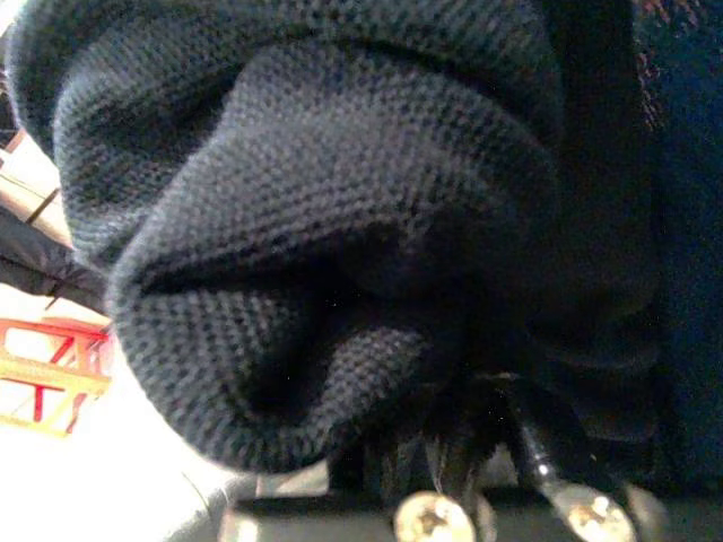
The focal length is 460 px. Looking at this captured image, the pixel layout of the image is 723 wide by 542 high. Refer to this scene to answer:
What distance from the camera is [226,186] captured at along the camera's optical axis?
4.8cm

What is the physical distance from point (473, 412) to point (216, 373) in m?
0.038

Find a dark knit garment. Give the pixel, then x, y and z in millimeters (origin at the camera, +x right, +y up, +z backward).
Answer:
(318, 226), at (-5, 4, -48)

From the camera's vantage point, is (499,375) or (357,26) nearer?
(357,26)

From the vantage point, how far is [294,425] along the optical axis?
5.3 centimetres

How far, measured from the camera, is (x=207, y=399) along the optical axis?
5.0 centimetres

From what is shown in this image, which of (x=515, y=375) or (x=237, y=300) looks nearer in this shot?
(x=237, y=300)

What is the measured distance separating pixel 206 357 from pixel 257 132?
0.025 meters

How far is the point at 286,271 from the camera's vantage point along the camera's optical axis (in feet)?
0.165

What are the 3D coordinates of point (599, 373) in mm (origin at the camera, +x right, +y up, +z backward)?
(50, -23, -96)

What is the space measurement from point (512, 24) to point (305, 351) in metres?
0.043

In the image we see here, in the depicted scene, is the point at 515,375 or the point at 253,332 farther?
the point at 515,375

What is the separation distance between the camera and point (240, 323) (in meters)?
0.050

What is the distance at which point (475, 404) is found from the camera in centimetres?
6.8

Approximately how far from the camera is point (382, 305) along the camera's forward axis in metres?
0.054

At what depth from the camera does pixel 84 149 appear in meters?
0.054

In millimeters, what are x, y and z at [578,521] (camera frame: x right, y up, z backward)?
(27, -32, -57)

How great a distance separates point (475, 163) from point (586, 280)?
43mm
